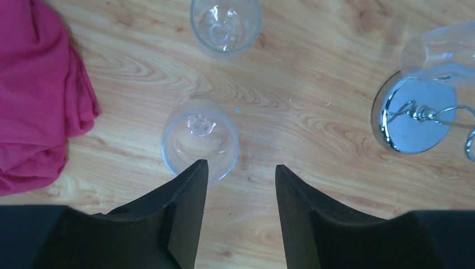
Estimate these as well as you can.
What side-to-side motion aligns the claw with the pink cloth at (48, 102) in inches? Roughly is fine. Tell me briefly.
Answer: Looks like 9 inches to the left.
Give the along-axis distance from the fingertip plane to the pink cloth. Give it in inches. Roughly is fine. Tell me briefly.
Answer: That'd be 5 inches.
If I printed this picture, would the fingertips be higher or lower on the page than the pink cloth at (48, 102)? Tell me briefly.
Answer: The fingertips are lower in the picture.
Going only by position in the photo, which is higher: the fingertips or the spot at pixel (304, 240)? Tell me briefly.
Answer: In the photo, the fingertips appear higher than the spot at pixel (304, 240).
